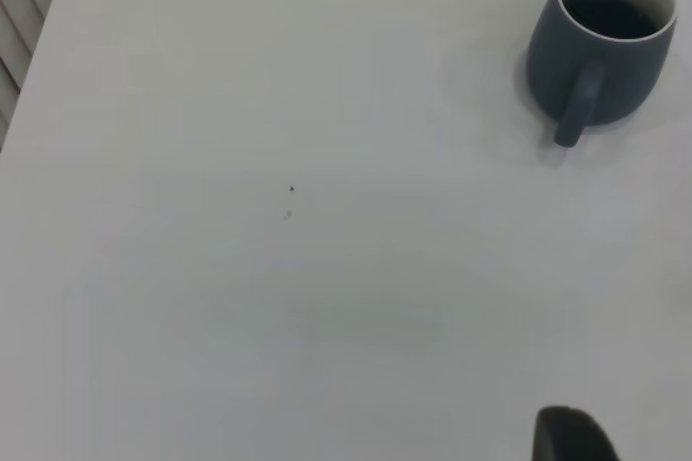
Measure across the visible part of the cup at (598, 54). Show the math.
Actual span ≈ 9.0 cm
Edge pixels: (535, 29), (657, 78)
Apparent span = √((657 − 535)² + (78 − 29)²) = 131 px
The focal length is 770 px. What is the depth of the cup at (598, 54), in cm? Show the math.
Depth = focal length × actual span ÷ apparent span = 770 × 9.0 ÷ 131 = 52.9 cm
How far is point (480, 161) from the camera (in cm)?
55.6
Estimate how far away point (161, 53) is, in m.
0.609
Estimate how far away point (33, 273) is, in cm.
53.0
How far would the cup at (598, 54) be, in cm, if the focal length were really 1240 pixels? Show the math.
Depth = focal length × actual span ÷ apparent span = 1240 × 9.0 ÷ 131 = 85.2 cm
